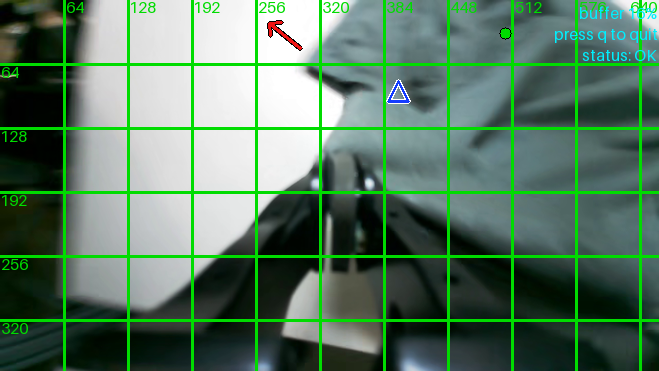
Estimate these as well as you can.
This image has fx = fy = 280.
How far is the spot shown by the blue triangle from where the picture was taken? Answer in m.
approx. 0.212 m
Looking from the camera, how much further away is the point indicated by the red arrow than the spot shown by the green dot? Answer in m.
approx. 0.054 m
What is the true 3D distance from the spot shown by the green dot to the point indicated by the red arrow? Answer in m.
approx. 0.196 m
